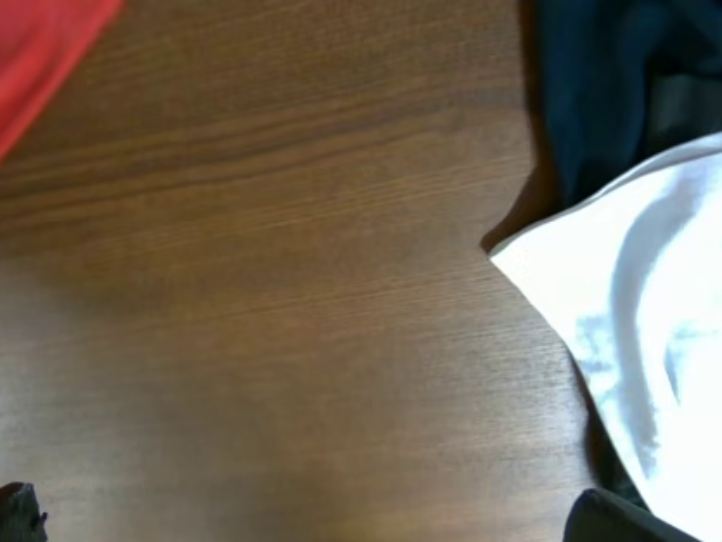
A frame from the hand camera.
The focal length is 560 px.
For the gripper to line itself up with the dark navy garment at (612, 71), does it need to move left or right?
Right

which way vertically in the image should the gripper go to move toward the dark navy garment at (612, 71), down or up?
Up

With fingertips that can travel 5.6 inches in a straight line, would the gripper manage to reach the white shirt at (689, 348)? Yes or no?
No

